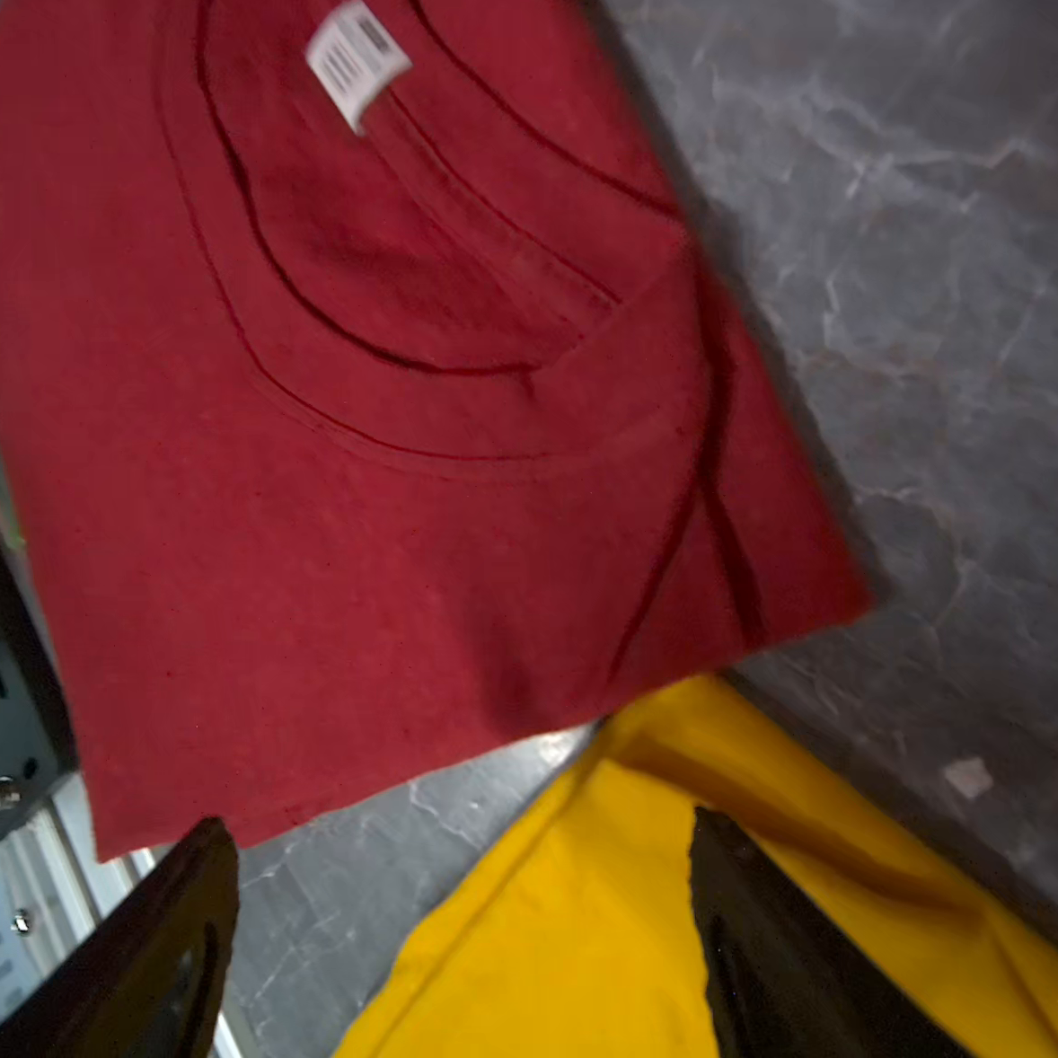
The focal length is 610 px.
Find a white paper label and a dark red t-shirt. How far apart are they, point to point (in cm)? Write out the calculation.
White paper label: at (357, 57), depth: about 15.4 cm
Dark red t-shirt: at (418, 494), depth: about 15.1 cm
Offset in the image plane: about 10.5 cm
Depth offset = 15.4 - 15.1 = 0.3 cm
Distance = sqrt(offset in the image plane^2 + depth offset^2) = sqrt(10.5^2 + 0.3^2) = 10.5 cm
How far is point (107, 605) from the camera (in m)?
0.20
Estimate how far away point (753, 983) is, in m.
0.07
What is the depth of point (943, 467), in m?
0.11
